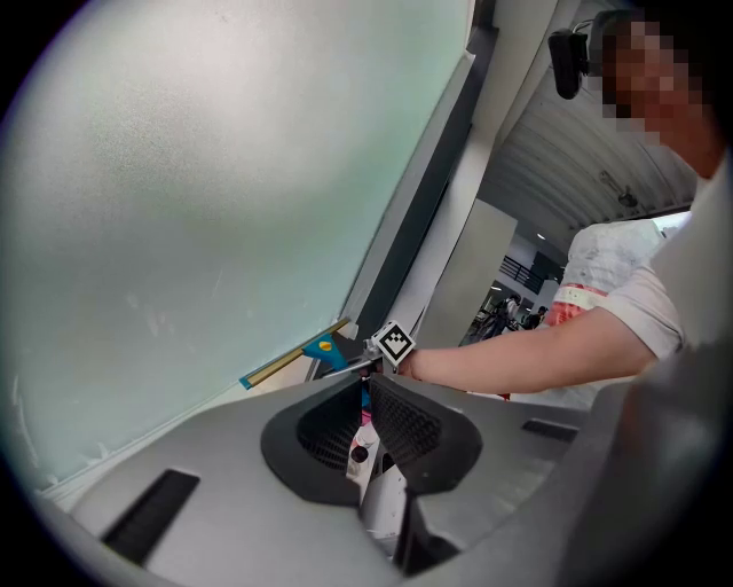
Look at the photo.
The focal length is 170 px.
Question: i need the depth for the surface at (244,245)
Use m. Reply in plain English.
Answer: 0.129 m from the camera.

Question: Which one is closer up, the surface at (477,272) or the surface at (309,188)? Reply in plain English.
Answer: The surface at (309,188) is closer.

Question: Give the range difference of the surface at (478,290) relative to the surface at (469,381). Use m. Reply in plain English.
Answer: Approximately 1.032 m.

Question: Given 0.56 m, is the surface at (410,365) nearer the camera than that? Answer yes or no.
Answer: Yes

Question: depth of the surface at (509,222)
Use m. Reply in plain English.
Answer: The surface at (509,222) sits about 1.142 m away.

